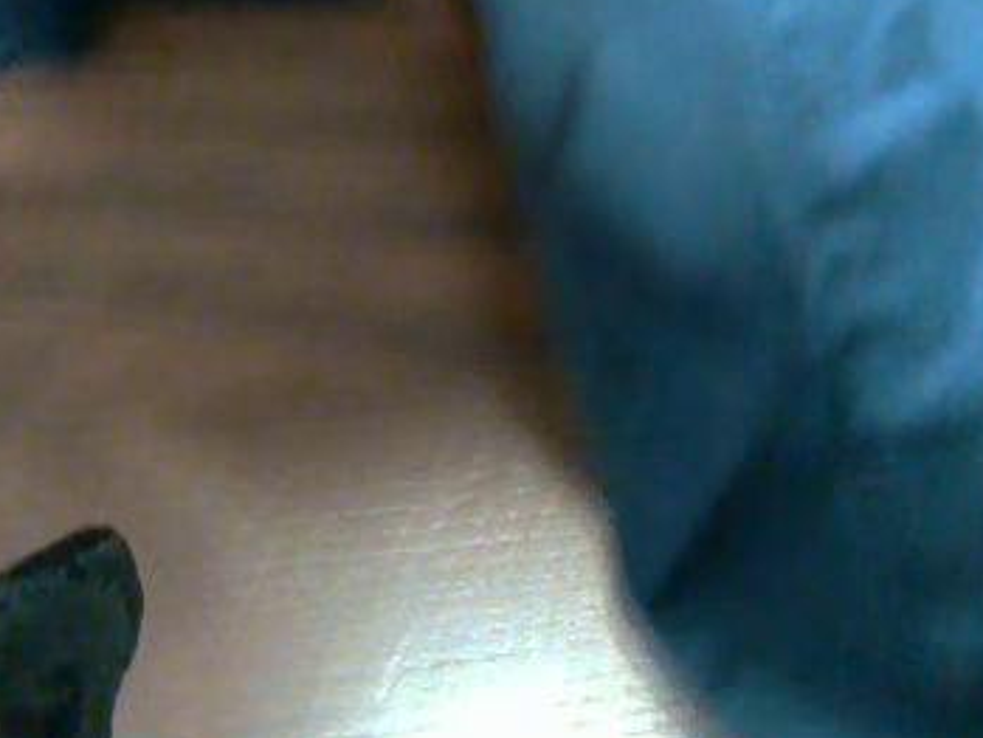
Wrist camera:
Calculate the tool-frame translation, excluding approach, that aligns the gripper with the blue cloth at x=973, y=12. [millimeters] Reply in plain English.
The offset is 80 millimetres right and 35 millimetres up.
